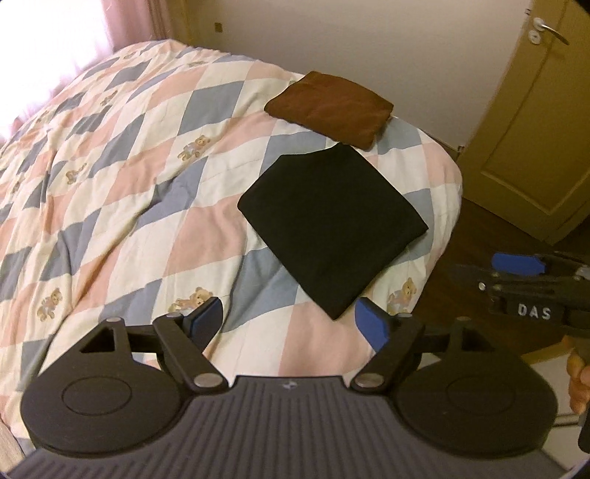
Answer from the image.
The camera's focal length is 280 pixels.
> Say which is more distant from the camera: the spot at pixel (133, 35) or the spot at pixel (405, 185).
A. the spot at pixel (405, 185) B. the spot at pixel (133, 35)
B. the spot at pixel (133, 35)
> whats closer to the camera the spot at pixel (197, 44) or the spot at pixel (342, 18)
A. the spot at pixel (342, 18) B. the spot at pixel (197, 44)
A. the spot at pixel (342, 18)
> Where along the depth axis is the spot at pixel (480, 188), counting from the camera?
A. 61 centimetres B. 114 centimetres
B. 114 centimetres
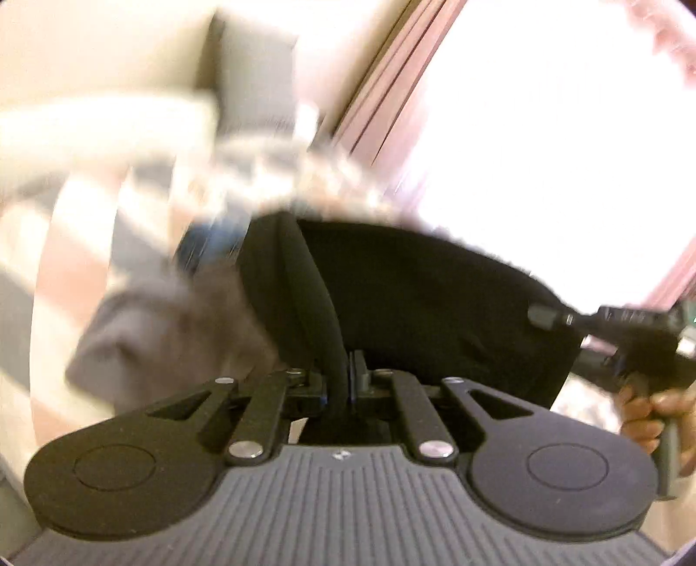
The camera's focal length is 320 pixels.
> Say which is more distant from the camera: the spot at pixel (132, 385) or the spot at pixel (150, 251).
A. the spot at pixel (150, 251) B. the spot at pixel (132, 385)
A. the spot at pixel (150, 251)
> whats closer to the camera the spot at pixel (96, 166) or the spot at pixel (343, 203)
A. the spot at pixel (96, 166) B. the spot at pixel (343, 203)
A. the spot at pixel (96, 166)
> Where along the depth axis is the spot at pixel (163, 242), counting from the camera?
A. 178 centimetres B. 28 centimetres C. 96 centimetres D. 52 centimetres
D. 52 centimetres
